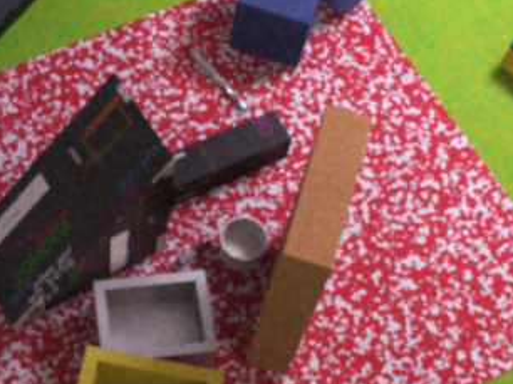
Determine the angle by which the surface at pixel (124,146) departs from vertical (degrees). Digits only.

44

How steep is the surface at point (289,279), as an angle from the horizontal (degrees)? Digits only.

90

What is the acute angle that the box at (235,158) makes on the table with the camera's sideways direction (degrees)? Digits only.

29

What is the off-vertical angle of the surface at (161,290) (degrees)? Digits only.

2

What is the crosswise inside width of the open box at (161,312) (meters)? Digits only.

0.05

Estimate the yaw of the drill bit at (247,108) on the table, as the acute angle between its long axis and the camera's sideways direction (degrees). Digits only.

49

